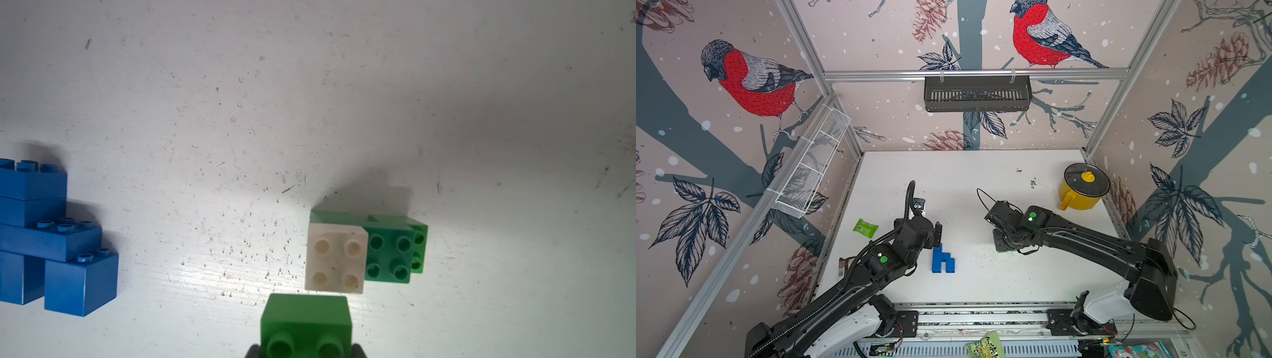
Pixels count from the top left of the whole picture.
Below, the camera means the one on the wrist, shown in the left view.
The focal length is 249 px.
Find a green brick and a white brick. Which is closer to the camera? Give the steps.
Green brick: at (306, 350), depth ≈ 8.4 cm
White brick: at (333, 258), depth ≈ 13.3 cm
Depths: 8.4 < 13.3
Closer to the camera: green brick
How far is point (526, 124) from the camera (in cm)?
19.0
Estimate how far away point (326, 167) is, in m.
0.199
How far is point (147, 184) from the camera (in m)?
0.204
